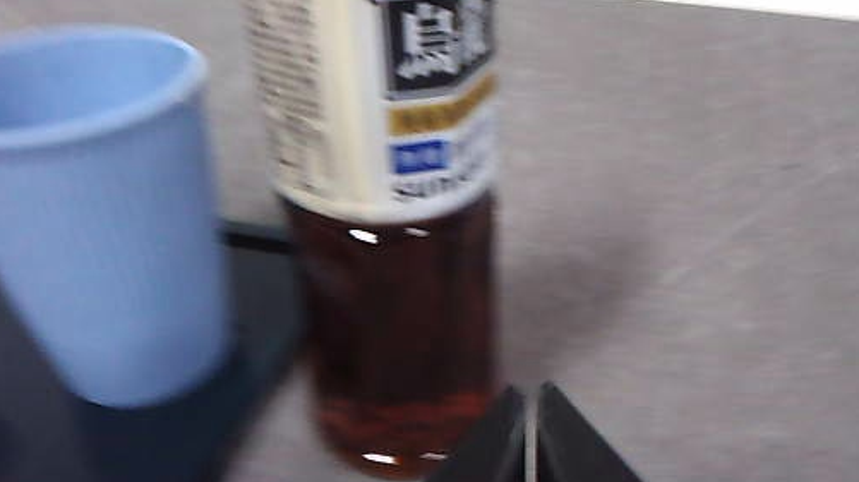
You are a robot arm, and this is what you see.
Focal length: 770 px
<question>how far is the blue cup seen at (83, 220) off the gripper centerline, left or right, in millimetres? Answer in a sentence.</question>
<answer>Measured left/right from the fingertips, the blue cup seen at (83, 220) sits 125 millimetres left.</answer>
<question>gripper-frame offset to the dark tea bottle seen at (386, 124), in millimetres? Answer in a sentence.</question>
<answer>In the end effector's own frame, reaching the dark tea bottle seen at (386, 124) takes a move of 36 millimetres left, 26 millimetres up and 87 millimetres forward.</answer>
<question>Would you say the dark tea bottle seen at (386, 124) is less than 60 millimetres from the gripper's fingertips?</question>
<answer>nope</answer>
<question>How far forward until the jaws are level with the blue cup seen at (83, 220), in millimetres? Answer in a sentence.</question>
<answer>The approach-axis offset between the TCP and the blue cup seen at (83, 220) is 100 millimetres.</answer>
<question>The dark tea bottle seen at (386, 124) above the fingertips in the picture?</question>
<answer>Yep.</answer>
